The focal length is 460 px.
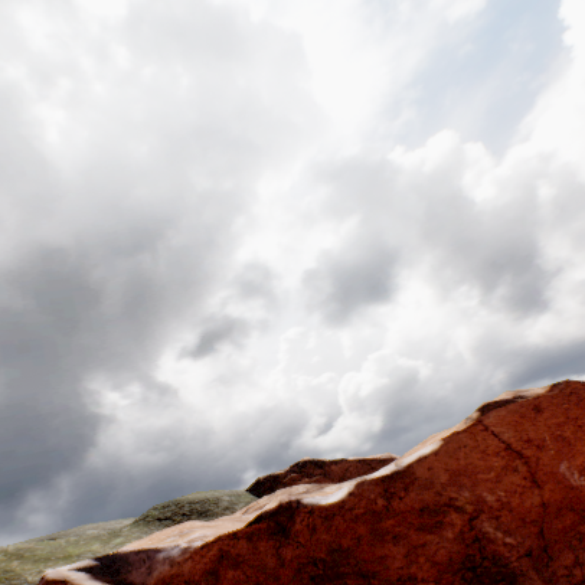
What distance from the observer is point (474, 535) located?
1559 centimetres

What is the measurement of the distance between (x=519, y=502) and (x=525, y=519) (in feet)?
1.97

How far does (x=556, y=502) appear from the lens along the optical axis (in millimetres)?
16736

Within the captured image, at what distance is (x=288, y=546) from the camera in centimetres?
1645

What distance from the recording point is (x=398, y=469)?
16239 mm

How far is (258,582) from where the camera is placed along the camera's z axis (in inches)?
649

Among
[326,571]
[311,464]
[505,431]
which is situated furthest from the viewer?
[311,464]

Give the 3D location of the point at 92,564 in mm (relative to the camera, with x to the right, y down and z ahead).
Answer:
(-8720, 11828, 18033)

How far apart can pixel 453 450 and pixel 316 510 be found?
5.49m

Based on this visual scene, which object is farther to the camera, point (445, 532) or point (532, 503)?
point (532, 503)

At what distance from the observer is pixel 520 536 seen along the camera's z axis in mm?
15858

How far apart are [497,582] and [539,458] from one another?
4741 mm

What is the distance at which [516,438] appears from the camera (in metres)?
17.5

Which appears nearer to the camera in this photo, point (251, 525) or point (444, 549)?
point (444, 549)

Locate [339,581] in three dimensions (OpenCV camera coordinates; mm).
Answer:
(1765, 11030, 16385)

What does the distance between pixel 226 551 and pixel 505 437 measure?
11.4 m

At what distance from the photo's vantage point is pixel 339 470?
60971 millimetres

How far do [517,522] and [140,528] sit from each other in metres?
54.1

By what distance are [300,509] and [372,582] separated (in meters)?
3.68

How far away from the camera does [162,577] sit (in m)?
16.5

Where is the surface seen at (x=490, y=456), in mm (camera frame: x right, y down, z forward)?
(7240, 6114, 16925)

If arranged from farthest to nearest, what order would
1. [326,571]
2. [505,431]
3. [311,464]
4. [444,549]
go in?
[311,464], [505,431], [326,571], [444,549]
